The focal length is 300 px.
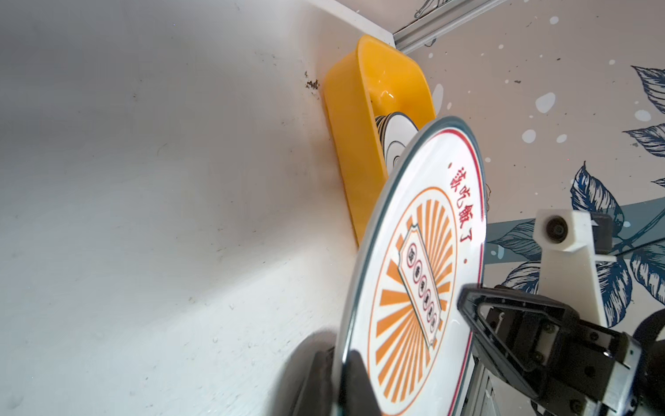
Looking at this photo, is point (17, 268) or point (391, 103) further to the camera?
point (391, 103)

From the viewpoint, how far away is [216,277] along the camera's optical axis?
0.232m

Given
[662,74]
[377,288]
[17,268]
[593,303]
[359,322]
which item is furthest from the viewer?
[662,74]

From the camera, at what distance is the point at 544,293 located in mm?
250

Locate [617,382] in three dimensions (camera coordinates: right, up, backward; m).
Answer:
(0.179, -0.102, -0.191)

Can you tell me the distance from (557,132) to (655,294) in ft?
0.997

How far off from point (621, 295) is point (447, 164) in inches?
24.37

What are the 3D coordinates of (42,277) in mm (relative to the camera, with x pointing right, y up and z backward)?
(-152, -34, -158)

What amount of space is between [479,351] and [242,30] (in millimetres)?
345

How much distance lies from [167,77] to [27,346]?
177mm

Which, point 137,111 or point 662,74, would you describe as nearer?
point 137,111

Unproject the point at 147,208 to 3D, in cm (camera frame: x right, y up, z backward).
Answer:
(-12.5, 0.0, -20.2)

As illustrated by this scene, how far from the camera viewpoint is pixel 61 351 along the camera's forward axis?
160 millimetres

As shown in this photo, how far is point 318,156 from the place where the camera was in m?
0.356

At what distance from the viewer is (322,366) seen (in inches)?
3.45

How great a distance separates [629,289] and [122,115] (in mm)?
770

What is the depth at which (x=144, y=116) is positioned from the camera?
0.209m

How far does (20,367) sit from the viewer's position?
148 mm

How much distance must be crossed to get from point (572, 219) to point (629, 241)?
17.24 inches

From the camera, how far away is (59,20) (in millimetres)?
179

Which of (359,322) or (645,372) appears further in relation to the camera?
(645,372)

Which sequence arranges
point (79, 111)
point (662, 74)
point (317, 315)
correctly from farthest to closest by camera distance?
point (662, 74) > point (317, 315) > point (79, 111)

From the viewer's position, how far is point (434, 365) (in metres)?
0.185
